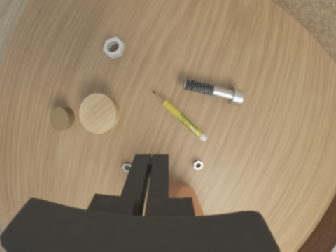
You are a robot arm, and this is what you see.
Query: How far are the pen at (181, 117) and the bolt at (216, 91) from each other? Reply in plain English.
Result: I'd say 5.8 cm.
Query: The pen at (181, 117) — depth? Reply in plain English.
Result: I'd say 21.8 cm.
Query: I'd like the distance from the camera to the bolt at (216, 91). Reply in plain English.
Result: 20.5 cm, roughly.
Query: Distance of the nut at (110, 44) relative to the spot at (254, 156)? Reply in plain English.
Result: Roughly 28.3 cm.
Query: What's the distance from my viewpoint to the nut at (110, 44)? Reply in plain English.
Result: Around 19.8 cm.
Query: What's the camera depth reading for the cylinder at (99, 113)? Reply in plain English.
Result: I'd say 19.4 cm.
